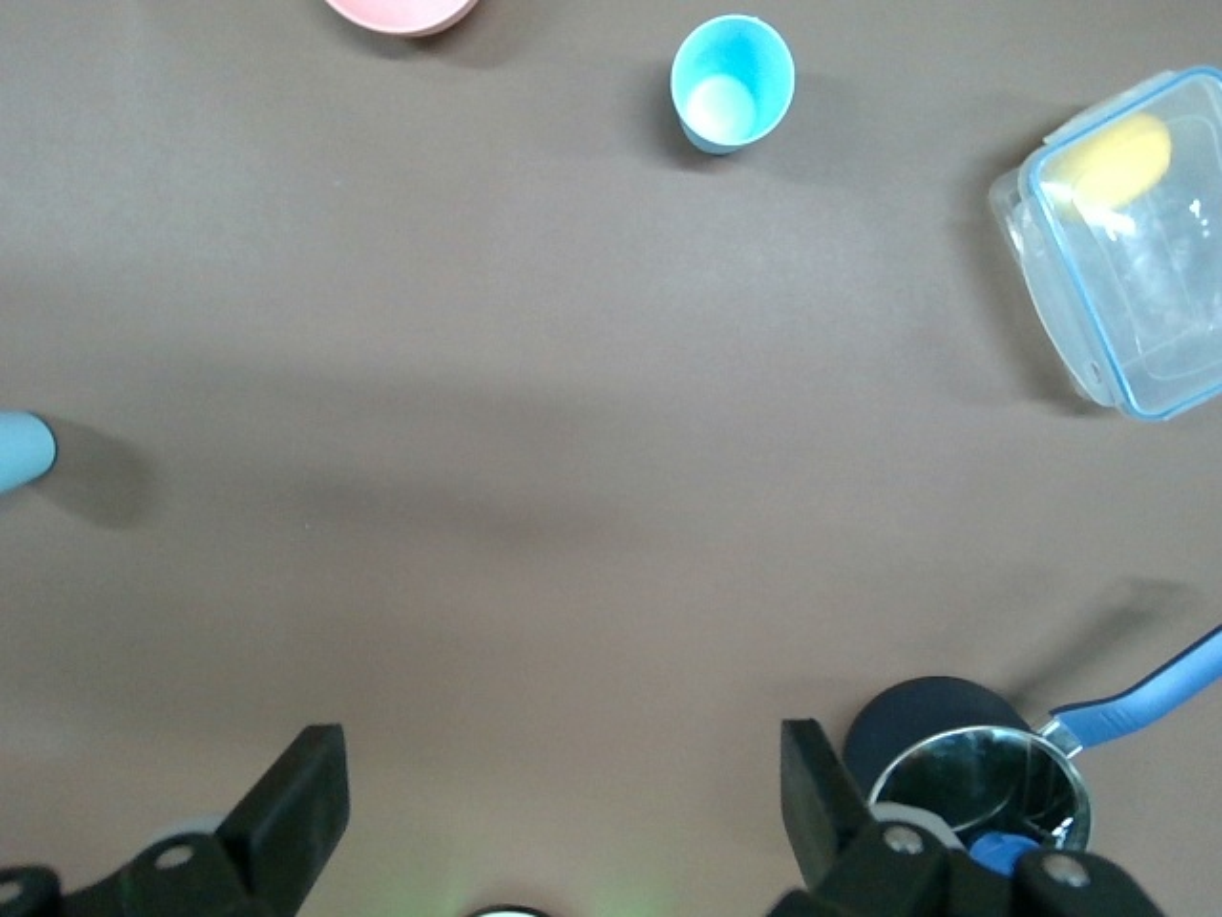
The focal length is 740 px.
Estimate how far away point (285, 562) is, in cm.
63.2
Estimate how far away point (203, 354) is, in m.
0.600
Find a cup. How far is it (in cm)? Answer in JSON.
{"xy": [732, 71], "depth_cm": 52.9}
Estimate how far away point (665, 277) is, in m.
0.574
